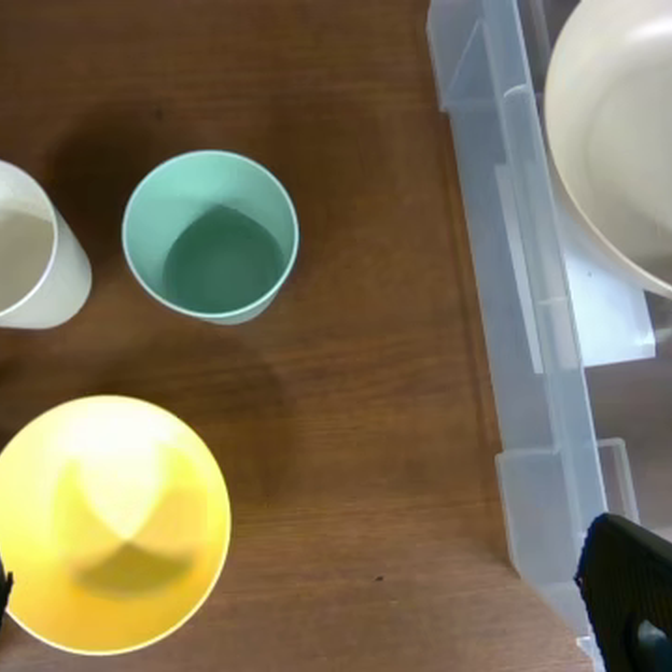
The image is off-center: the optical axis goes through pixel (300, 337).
Prompt: Vector, fingertips to the mint cup, camera axes x right, y down, z forward, centimeters.
Response: (-4.9, -9.3, 25.4)

